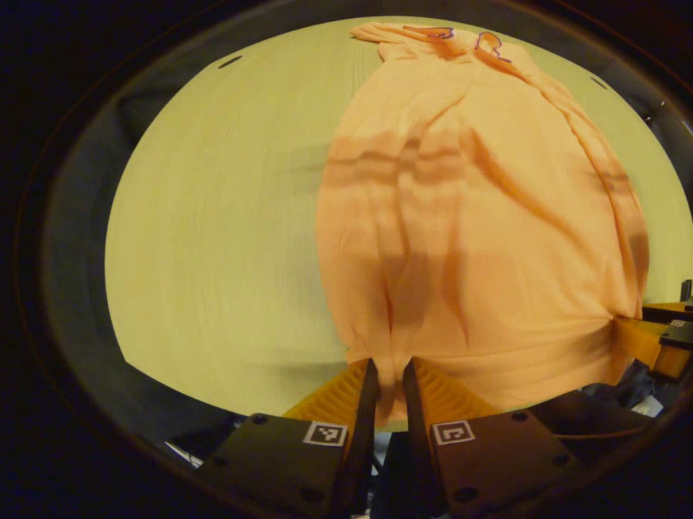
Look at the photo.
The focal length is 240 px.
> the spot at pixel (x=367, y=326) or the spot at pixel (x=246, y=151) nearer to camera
spot at pixel (x=367, y=326)
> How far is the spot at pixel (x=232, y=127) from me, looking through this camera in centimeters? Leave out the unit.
20.4
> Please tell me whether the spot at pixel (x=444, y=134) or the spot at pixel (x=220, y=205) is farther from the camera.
spot at pixel (x=220, y=205)
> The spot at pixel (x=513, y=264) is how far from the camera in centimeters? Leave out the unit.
12.1
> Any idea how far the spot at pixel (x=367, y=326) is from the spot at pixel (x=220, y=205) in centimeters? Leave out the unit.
17.6
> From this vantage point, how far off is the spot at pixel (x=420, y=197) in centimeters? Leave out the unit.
13.8
